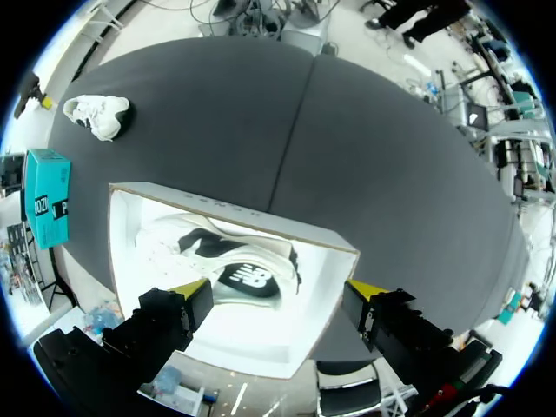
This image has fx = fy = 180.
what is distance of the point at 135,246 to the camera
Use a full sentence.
The photo places the point at 135,246 at a depth of 272 mm.
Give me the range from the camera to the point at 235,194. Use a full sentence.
The point at 235,194 sits 296 mm from the camera.
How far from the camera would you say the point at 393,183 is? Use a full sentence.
Looking through the camera, the point at 393,183 is about 294 mm away.
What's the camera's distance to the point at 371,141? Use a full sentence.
From the lens, the point at 371,141 is about 283 mm away.
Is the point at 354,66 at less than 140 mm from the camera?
no
